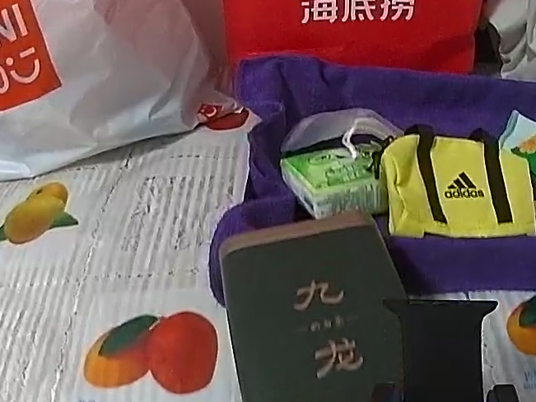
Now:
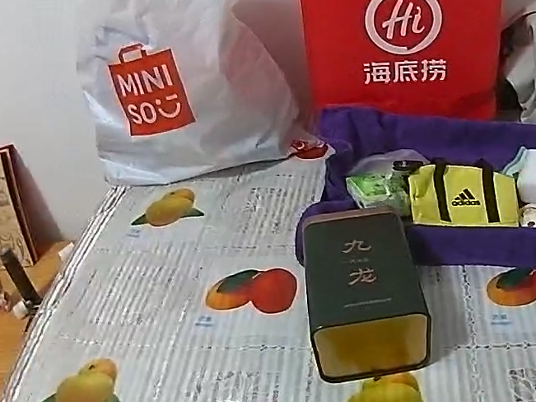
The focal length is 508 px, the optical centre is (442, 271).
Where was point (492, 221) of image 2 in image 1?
[504, 221]
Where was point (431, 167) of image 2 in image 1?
[411, 139]
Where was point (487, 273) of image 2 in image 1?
[504, 304]
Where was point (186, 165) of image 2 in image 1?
[57, 150]
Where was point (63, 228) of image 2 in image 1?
out of view
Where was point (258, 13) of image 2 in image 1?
out of view
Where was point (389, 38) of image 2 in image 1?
out of view
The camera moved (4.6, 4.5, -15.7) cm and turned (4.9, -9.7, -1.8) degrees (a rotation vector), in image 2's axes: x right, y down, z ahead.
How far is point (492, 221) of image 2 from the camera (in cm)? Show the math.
Match in image 1: (504, 221)
Lens distortion: small
Without the rotation = (504, 221) rotated by (-4.9, 9.7, 1.8) degrees = (594, 267)
Parallax in x = 594 - 492 = 102 px
Pixels from centre = 594 - 442 = 152 px
Depth = (focal length · move right - pixels from centre · move ahead) / parallax = (508 · 4.6 - 152 · (-15.7)) / 102 = (2336.8 - (-2386.4)) / 102 = 4723.2 / 102 = 46.3 cm
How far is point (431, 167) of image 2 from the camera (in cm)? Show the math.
Match in image 1: (411, 139)
Lens distortion: small
Without the rotation = (411, 139) rotated by (-4.9, 9.7, 1.8) degrees = (501, 185)
Parallax in x = 501 - 431 = 70 px
Pixels from centre = 501 - 442 = 59 px
Depth = (focal length · move right - pixels from centre · move ahead) / parallax = (508 · 4.6 - 59 · (-15.7)) / 70 = (2336.8 - (-926.3)) / 70 = 3263.1 / 70 = 46.6 cm
